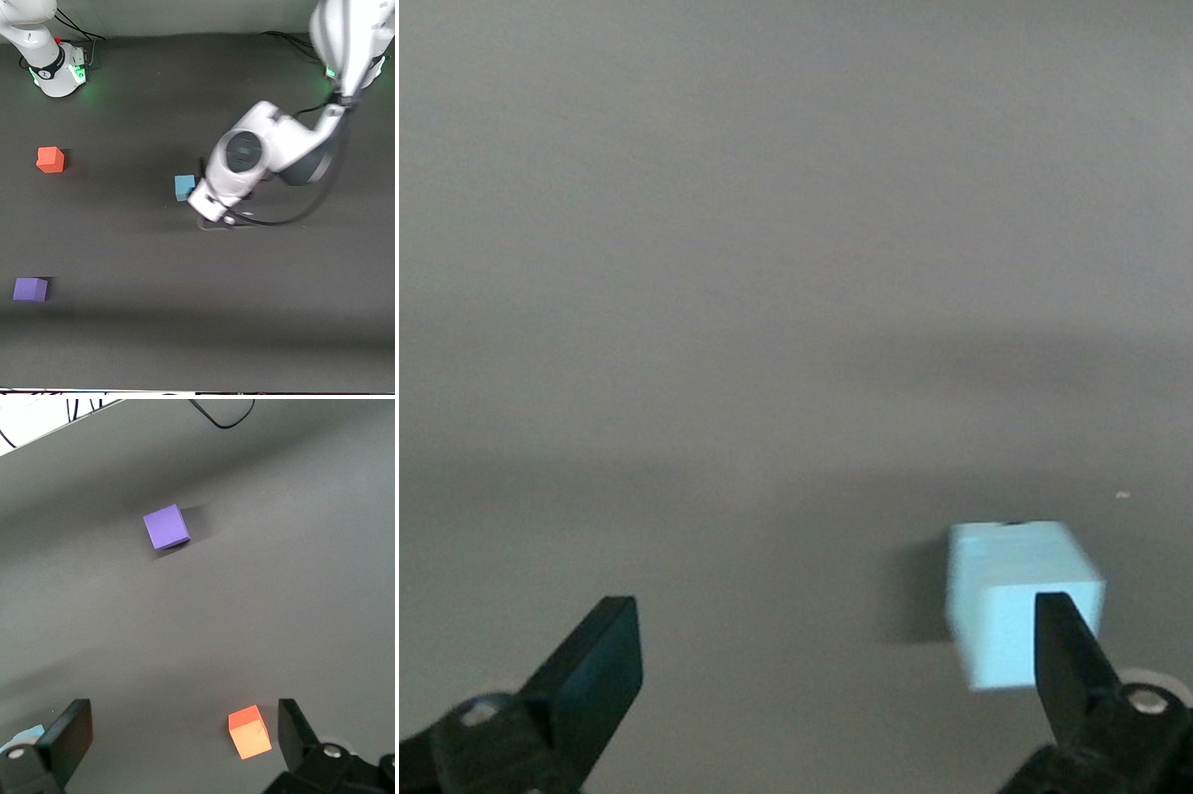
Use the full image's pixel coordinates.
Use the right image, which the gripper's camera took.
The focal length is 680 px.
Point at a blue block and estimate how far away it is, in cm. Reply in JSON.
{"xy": [1017, 599], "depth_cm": 31.0}
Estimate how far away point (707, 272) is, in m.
0.321
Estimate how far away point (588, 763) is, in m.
0.124
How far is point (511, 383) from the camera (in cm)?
32.4
